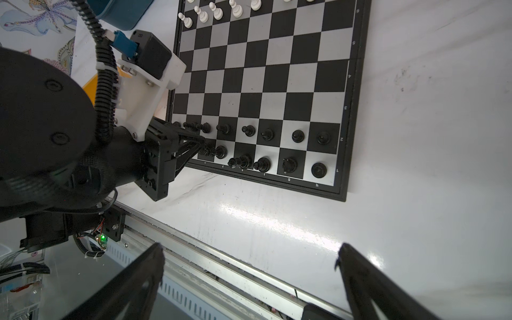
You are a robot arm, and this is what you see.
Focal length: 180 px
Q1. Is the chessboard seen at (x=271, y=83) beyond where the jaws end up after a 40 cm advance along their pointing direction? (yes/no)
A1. No.

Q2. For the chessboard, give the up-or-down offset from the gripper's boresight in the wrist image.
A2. Up 5.3 cm.

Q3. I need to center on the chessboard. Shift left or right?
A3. Right.

